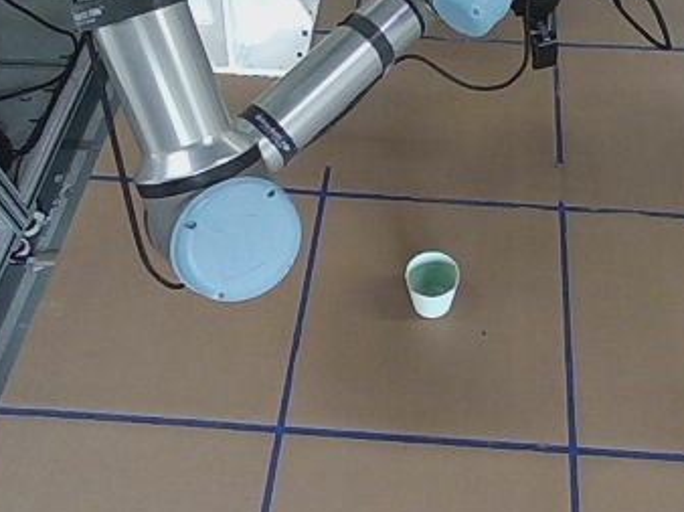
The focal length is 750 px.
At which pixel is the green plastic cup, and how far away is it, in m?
(432, 276), 1.125 m
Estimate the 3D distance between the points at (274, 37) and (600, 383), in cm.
88.8
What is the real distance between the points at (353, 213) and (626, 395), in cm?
51.0
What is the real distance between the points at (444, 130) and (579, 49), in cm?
34.0
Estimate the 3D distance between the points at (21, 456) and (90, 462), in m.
0.094
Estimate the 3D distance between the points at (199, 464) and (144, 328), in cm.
23.3
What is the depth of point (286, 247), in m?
0.687
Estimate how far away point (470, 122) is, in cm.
135.3
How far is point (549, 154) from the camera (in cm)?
130.4
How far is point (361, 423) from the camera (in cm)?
102.9
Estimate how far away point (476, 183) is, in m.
1.270
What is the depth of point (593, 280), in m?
1.163
